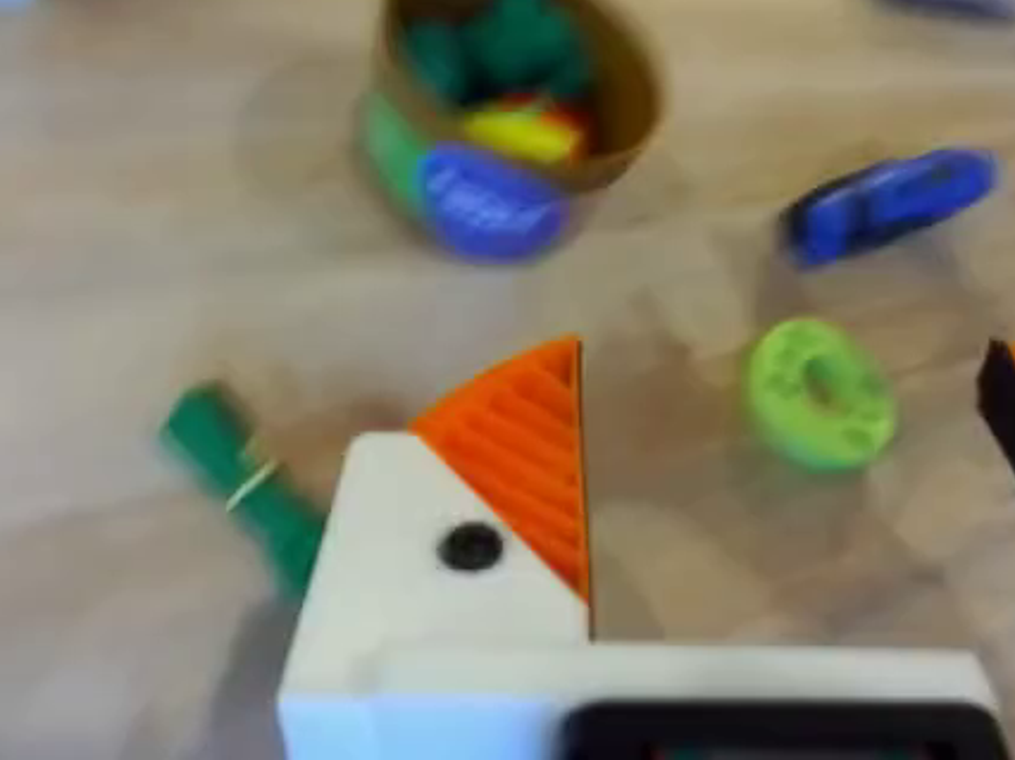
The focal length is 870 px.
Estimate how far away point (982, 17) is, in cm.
82.3
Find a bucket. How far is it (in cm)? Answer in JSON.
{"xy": [501, 203], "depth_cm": 39.1}
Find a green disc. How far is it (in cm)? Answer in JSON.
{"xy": [818, 391], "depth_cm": 49.5}
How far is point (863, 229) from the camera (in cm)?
53.9
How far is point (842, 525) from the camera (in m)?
0.46
